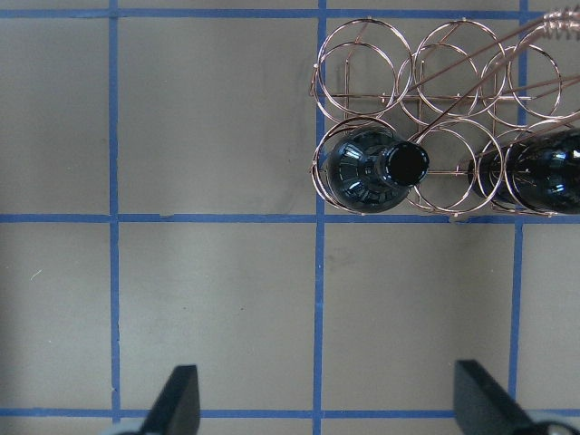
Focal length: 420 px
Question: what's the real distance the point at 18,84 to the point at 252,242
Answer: 0.33 meters.

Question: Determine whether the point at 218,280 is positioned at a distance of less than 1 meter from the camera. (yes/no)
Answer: Yes.

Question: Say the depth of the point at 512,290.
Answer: 0.51 meters.

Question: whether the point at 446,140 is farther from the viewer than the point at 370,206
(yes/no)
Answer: Yes.

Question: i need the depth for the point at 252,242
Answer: 0.50 meters.

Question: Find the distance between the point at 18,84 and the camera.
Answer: 0.49 meters.

